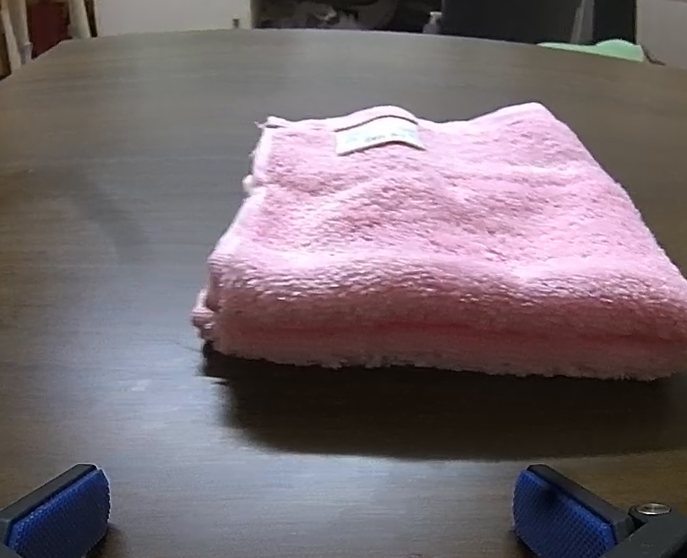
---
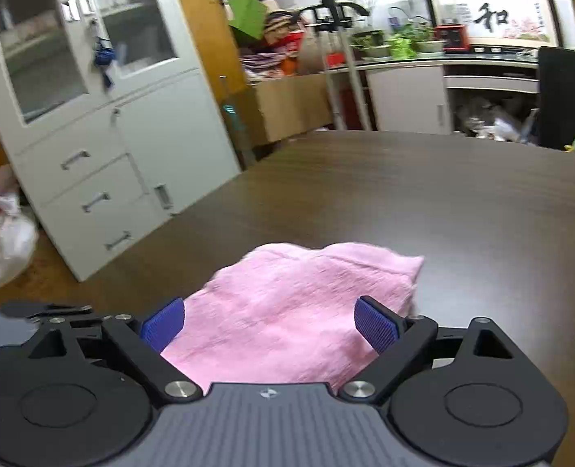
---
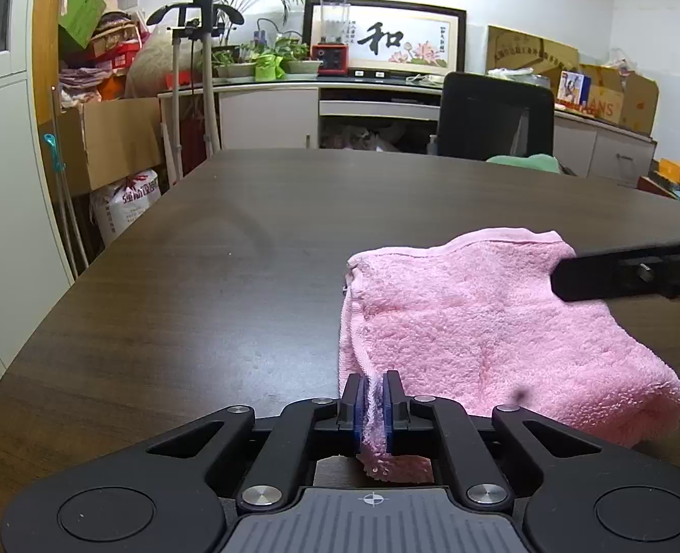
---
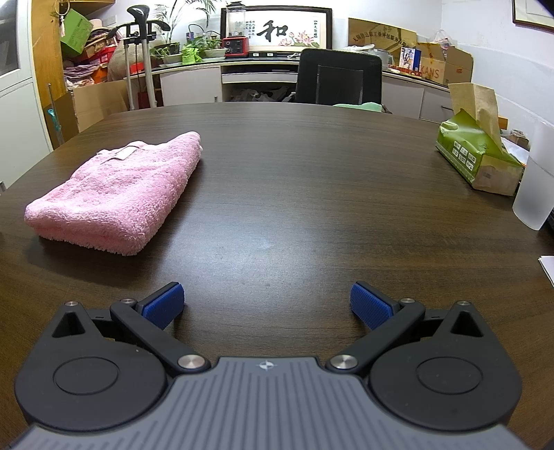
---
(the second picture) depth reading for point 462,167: 36.2 cm
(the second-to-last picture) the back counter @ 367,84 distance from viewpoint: 141.3 cm
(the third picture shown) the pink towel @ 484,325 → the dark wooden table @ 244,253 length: 20.0 cm
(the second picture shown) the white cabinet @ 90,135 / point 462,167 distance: 110.1 cm
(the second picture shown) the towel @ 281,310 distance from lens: 19.6 cm
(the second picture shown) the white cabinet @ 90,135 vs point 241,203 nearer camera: point 241,203
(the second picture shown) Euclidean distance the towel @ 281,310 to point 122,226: 106.0 cm
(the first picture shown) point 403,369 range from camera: 20.1 cm
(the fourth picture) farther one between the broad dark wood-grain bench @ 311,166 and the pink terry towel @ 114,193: the broad dark wood-grain bench
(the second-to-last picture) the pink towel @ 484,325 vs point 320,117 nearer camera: the pink towel @ 484,325
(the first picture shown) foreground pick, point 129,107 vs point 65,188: point 65,188
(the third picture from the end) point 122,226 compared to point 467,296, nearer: point 467,296
